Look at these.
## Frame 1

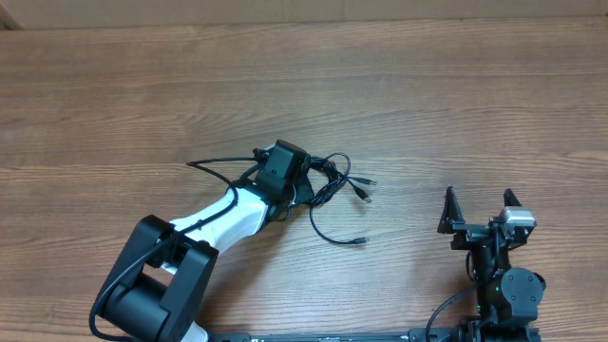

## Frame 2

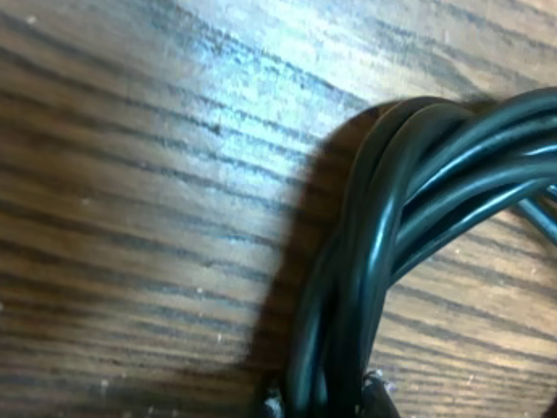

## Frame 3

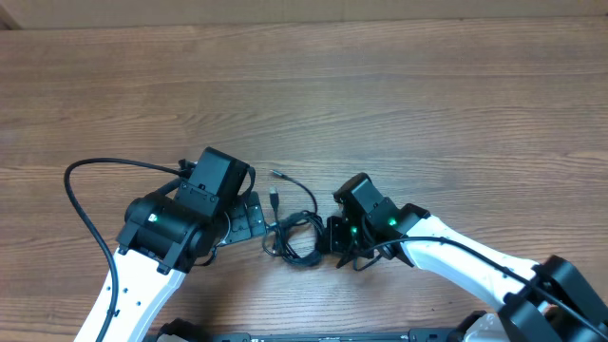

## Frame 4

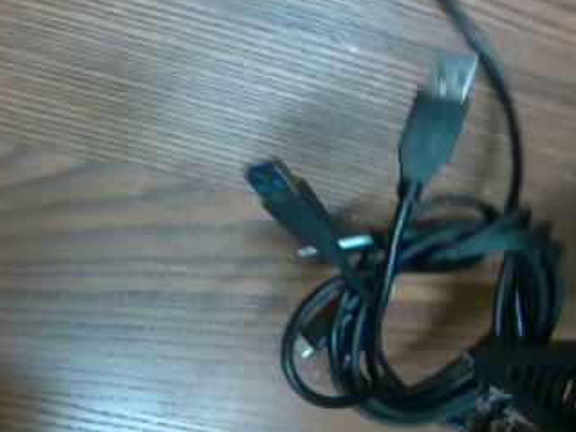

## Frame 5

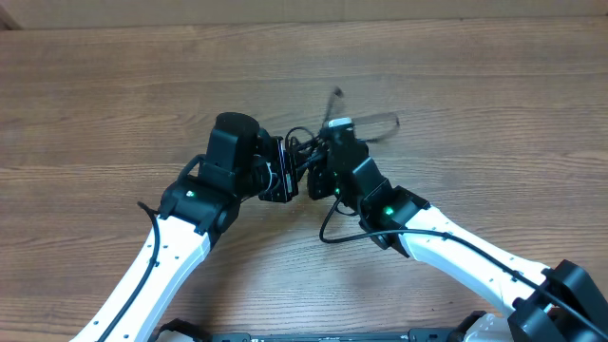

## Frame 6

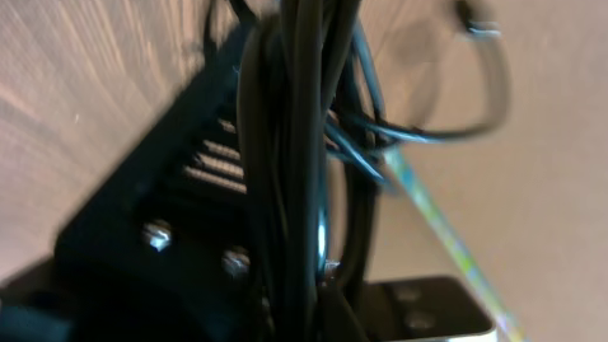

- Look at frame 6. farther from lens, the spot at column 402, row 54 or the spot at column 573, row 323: The spot at column 573, row 323
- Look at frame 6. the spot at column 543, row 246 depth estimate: 69.1cm
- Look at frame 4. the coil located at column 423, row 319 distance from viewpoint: 31.8cm
